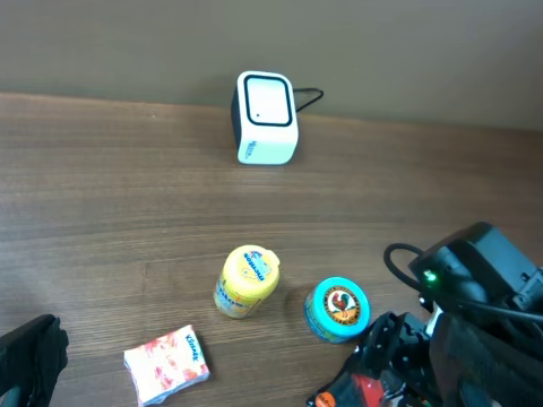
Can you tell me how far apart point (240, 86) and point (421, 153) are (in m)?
0.377

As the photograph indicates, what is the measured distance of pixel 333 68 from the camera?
0.622 metres

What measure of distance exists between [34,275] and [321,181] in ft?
1.358

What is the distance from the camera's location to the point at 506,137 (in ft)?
2.716

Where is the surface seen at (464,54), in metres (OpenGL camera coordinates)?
(0.334, 0.258, -0.654)

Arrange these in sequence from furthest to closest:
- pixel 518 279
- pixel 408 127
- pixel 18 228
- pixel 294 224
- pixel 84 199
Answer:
pixel 408 127 → pixel 294 224 → pixel 84 199 → pixel 18 228 → pixel 518 279

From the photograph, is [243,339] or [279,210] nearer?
[243,339]

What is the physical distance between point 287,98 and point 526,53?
462 mm

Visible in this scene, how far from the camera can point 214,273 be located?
1.484 feet

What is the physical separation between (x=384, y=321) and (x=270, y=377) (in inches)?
5.43

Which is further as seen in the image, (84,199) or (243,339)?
(84,199)

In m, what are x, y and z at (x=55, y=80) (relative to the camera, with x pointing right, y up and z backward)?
(-0.324, 0.185, -0.529)

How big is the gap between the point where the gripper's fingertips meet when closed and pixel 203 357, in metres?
0.304

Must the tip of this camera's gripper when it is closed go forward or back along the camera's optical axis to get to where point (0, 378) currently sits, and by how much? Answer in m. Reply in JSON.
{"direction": "back", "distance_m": 0.026}

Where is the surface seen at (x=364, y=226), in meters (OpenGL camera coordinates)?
(0.140, -0.035, -0.567)

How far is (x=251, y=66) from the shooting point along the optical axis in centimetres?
58.6

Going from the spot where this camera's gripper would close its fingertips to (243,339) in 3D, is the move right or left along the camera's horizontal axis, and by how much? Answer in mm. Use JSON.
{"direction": "left", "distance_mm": 25}

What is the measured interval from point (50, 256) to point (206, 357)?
0.695 ft

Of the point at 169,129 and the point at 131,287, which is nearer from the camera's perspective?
the point at 131,287

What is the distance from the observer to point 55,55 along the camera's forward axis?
498mm

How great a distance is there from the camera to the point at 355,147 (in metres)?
0.662

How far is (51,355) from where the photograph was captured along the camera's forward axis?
8.7 centimetres

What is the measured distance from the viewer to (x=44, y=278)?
387 millimetres

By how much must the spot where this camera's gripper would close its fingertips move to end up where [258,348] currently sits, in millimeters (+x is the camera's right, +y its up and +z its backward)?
(-8, -132, -323)

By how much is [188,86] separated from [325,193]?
281 millimetres

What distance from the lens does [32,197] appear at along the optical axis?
1.424ft

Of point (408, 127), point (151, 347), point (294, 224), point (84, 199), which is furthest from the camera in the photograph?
point (408, 127)
